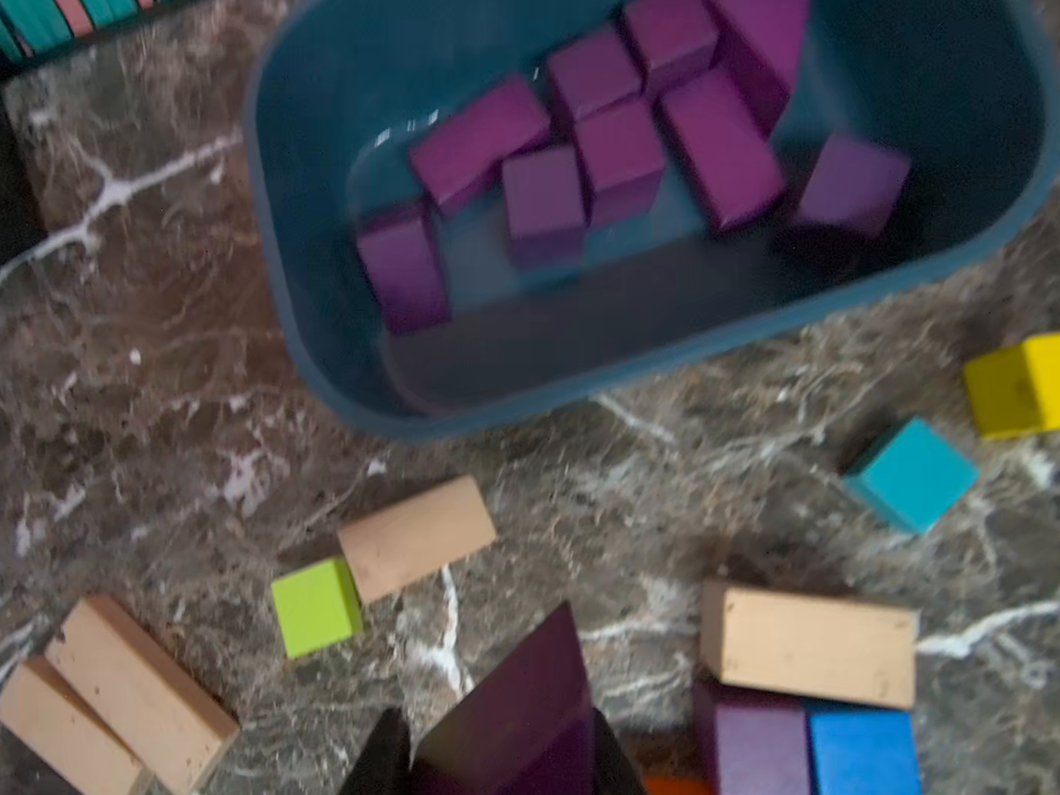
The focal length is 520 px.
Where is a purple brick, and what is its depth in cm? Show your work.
Position in the image: (501, 124)
Edges: (424, 186), (537, 98)
Apparent size = √((537 − 424)² + (186 − 98)²) = 143 px
Actual size ≈ 6.0 cm
Depth = focal length × actual size ÷ apparent size = 520 × 6.0 ÷ 143 = 21.8 cm
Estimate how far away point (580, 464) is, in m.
0.218
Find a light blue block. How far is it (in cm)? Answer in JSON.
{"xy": [911, 476], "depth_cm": 18.8}
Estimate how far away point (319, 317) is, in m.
0.188
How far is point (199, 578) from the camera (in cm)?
23.6
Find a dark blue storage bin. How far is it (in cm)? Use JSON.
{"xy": [926, 74], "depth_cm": 18.0}
